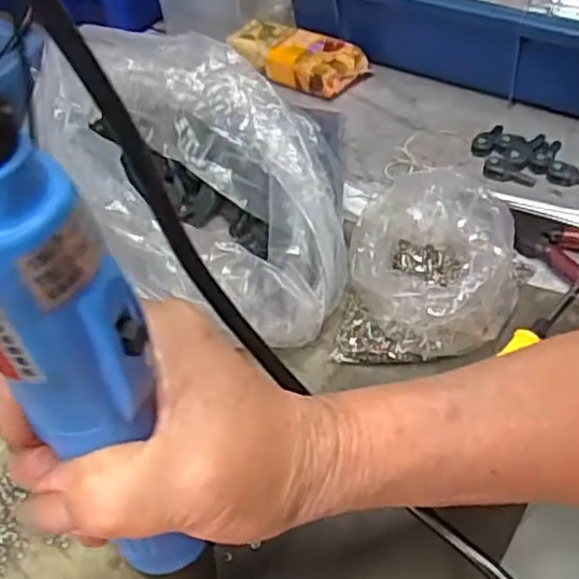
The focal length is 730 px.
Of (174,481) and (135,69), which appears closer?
(174,481)

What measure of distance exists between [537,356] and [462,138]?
0.920 feet

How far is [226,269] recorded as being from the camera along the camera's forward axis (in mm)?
386

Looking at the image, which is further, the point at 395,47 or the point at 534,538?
the point at 395,47

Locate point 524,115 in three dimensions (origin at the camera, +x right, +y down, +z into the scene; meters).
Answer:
(0.169, -0.125, 0.526)

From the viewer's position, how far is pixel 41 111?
426mm

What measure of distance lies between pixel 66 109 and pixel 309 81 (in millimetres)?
199

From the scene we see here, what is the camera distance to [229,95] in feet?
1.357

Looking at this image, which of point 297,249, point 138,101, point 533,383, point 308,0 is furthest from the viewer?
point 308,0

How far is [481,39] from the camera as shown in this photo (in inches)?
19.91

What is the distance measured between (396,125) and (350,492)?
36.0 centimetres

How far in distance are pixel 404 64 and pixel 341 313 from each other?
0.249 m

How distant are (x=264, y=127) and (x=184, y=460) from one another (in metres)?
0.262

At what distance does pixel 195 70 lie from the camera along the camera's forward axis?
0.426 meters

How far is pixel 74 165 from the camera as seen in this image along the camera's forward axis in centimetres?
41.3

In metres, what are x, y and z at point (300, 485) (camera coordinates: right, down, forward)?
(0.003, 0.059, 0.220)

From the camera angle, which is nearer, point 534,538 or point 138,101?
point 534,538

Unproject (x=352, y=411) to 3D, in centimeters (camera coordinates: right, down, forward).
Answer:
(2.1, 4.0, 24.1)

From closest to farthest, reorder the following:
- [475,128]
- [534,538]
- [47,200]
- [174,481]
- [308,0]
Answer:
[47,200], [174,481], [534,538], [475,128], [308,0]

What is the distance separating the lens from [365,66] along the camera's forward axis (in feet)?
1.877

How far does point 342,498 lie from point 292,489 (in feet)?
0.080

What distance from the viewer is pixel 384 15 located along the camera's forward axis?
21.09 inches

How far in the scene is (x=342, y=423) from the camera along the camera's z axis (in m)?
0.237
